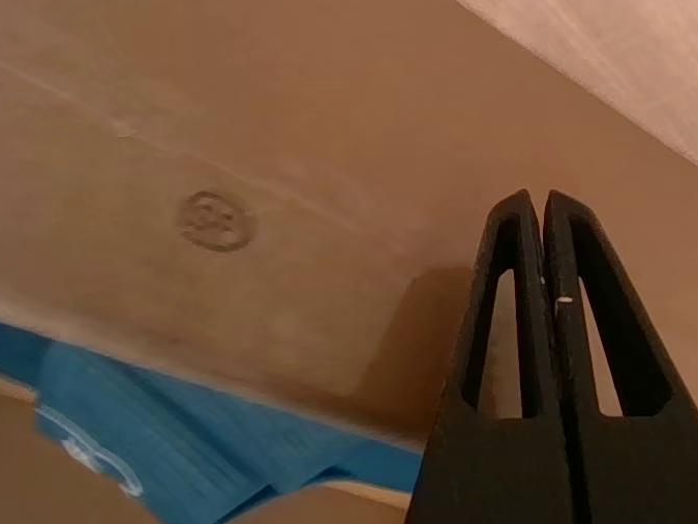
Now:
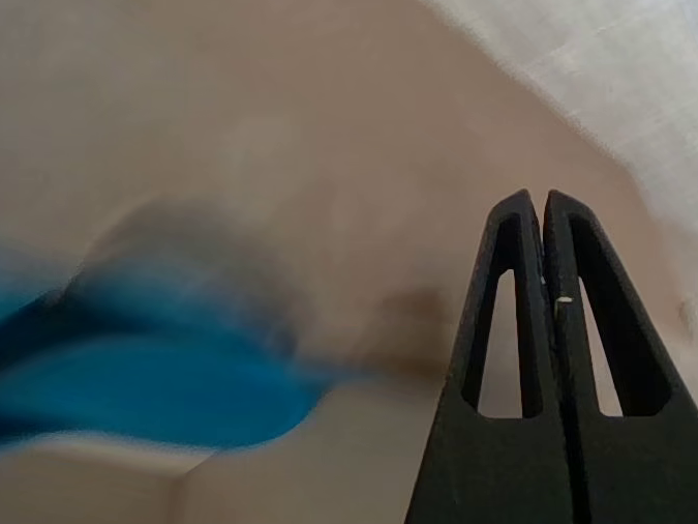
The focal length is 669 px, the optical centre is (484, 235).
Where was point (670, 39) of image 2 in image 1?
out of view
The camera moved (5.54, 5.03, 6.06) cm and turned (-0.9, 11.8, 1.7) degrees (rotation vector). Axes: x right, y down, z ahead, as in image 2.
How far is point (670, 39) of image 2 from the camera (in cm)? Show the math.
Match in image 1: out of view, so can't triangulate
Depth by eye ~ 21.5 cm
